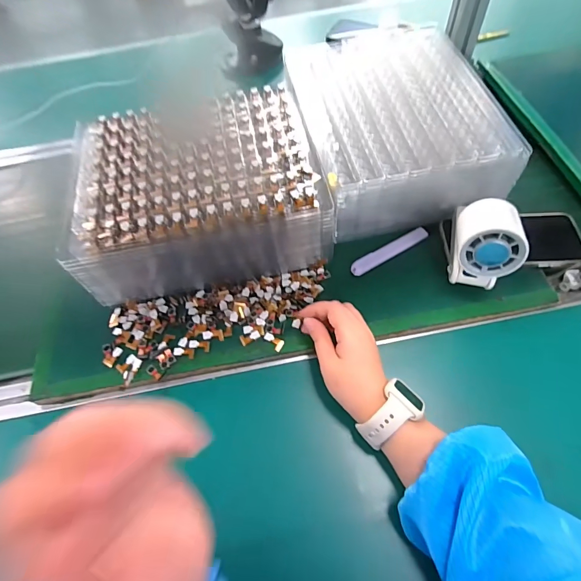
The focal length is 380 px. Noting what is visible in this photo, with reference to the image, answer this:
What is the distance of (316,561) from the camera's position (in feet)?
1.171

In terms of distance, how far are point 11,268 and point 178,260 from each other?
341 mm

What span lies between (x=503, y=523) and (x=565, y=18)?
1608mm

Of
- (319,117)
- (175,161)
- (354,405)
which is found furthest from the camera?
(319,117)

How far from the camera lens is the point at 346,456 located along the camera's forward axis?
15.07 inches

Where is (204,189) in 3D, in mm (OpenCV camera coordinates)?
(-92, -108, 402)

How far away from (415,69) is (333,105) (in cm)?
13.2

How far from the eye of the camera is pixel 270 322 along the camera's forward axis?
16.82 inches

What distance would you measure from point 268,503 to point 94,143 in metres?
0.460

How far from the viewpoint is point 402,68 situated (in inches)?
20.50

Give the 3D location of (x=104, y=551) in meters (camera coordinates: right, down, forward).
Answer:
(-0.074, 0.104, 0.150)

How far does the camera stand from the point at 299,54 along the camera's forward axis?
1.831 feet

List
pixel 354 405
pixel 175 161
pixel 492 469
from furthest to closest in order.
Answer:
pixel 175 161 > pixel 354 405 > pixel 492 469

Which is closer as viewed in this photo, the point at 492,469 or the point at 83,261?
the point at 492,469

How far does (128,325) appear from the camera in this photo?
1.440ft

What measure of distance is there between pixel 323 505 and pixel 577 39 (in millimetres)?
1590

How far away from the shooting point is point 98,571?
0.482 ft

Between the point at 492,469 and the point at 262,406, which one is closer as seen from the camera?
the point at 492,469

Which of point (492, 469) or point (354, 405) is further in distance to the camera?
point (354, 405)

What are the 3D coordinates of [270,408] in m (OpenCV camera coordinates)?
(-0.022, 0.130, 0.413)

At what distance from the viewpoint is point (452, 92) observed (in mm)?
487

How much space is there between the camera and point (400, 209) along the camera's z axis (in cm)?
46.9

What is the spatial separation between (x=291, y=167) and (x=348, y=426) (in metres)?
0.282
